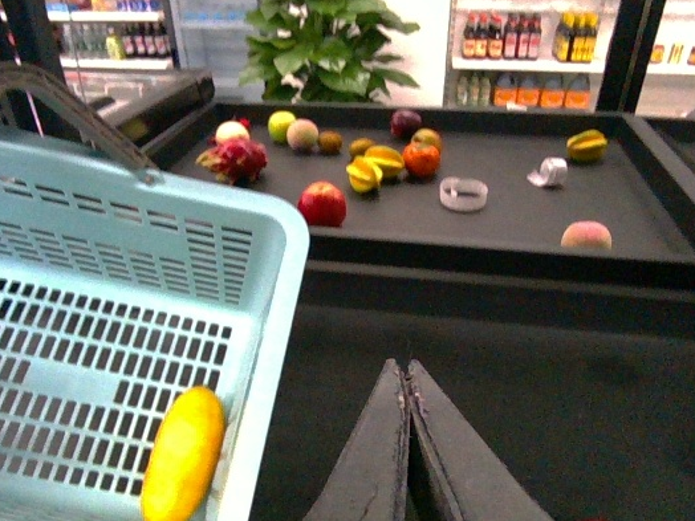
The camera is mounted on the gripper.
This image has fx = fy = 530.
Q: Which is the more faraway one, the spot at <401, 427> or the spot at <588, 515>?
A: spot at <588, 515>
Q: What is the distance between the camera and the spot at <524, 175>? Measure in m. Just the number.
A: 1.158
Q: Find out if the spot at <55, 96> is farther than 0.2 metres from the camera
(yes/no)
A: Yes
